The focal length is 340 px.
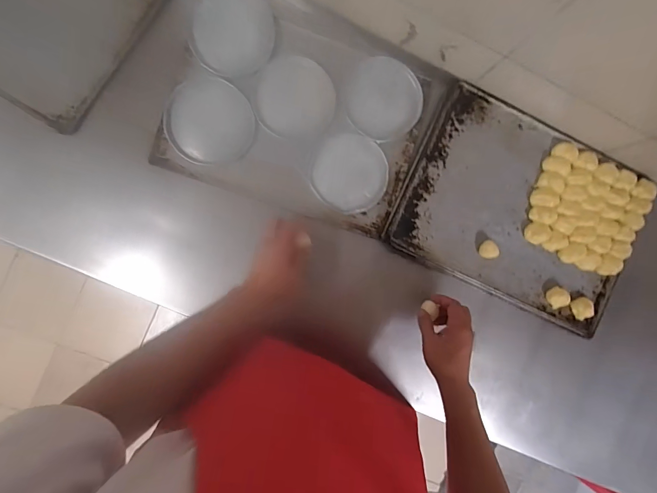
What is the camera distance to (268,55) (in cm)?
62.1

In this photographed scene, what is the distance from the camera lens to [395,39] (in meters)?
0.616

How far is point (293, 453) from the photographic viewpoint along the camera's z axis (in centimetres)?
28.2

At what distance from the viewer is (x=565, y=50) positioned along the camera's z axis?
71.1cm

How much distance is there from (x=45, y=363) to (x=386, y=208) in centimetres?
150.9

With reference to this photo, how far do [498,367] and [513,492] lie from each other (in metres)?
1.315

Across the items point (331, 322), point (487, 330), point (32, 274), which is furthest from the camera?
point (32, 274)

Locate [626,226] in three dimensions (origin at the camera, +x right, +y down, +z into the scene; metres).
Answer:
(0.576, -0.038, 0.659)

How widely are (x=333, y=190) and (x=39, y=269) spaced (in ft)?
4.488

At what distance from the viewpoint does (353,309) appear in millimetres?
625

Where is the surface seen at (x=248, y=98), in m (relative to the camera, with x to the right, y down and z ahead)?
(-0.146, -0.268, 0.620)

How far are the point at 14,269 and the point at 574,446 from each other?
188.9cm

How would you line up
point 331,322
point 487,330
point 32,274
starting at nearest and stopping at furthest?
point 331,322 < point 487,330 < point 32,274

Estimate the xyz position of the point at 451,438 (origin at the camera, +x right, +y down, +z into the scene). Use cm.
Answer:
(17.6, 27.5, 48.7)

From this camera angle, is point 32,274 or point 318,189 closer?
point 318,189

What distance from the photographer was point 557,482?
1548 mm

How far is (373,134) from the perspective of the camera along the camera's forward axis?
64.1 cm

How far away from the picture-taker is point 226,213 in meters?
0.745

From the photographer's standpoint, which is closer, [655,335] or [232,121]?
[232,121]

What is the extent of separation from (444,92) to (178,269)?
662mm

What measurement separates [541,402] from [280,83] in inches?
31.59

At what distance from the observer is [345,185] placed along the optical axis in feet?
2.108

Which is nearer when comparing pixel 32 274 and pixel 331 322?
pixel 331 322
